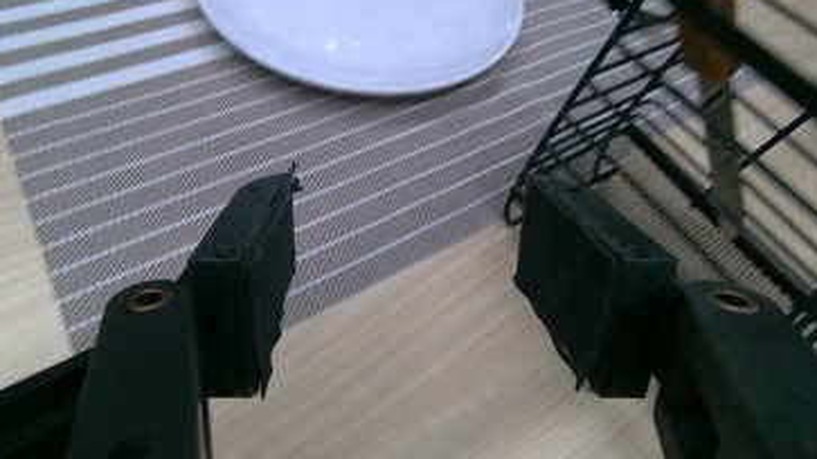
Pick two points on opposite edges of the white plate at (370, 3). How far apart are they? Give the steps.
Actual size ≈ 18.9 cm
Edges: (201, 6), (521, 6)
Size in pixels = 521 - 201 = 320 px
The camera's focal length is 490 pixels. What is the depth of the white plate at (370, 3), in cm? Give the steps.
Distance = focal length * actual size / size in pixels = 490 * 18.9 / 320 = 28.9 cm
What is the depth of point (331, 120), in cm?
25.5
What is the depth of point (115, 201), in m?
0.213
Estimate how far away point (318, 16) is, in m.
0.291
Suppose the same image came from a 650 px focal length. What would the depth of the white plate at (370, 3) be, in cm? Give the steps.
Distance = focal length * actual size / size in pixels = 650 * 18.9 / 320 = 38.4 cm
